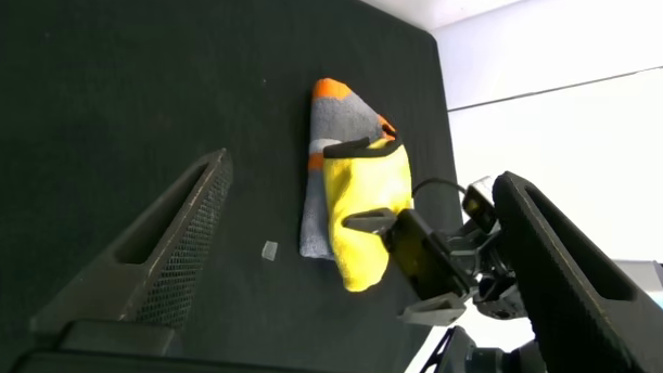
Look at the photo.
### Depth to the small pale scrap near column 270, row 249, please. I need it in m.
about 0.324m

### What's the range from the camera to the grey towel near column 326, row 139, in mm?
about 371mm

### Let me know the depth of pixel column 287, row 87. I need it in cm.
about 36.8cm

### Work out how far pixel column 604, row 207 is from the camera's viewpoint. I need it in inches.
about 30.2in

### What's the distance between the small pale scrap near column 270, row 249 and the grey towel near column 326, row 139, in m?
about 0.128m

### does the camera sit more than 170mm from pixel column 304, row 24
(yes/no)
yes

